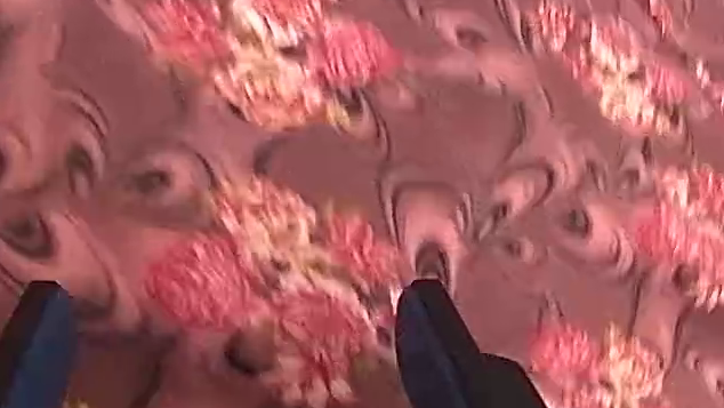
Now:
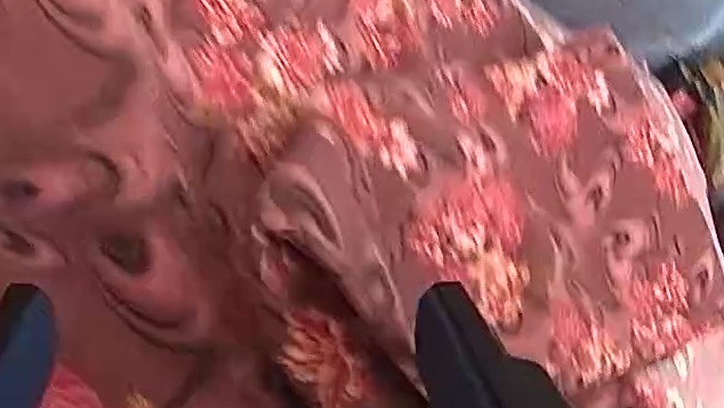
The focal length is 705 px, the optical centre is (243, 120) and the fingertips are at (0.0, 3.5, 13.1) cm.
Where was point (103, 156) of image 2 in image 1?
out of view
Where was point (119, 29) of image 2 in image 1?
out of view
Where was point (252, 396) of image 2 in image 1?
[226, 382]
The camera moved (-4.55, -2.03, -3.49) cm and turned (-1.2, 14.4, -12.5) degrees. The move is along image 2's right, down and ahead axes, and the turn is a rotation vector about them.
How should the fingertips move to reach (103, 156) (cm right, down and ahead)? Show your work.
Same point in image 1: out of view, so can't triangulate
Depth ≈ 15.4 cm
Right of the camera = (x - centre x) × depth / focal length = (103 - 243) × 15.4 / 705 = -3.1 cm
Down from the camera = (y - centre y) × depth / focal length = (156 - 120) × 15.4 / 705 = 0.8 cm
From the fingertips = (right, down, depth) - fingertips = (-3.1, 0.8, 15.4) - (0.0, 3.5, 13.1) = (-3.1, -2.7, 2.3) cm
Between the fingers? no
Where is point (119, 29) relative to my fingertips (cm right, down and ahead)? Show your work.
Same point in image 1: out of view, so can't triangulate
Depth ≈ 16.6 cm
Right of the camera = (x - centre x) × depth / focal length = (119 - 243) × 16.6 / 705 = -2.9 cm
Down from the camera = (y - centre y) × depth / focal length = (29 - 120) × 16.6 / 705 = -2.1 cm
From the fingertips = (right, down, depth) - fingertips = (-2.9, -2.1, 16.6) - (0.0, 3.5, 13.1) = (-2.9, -5.6, 3.5) cm
Between the fingers? no
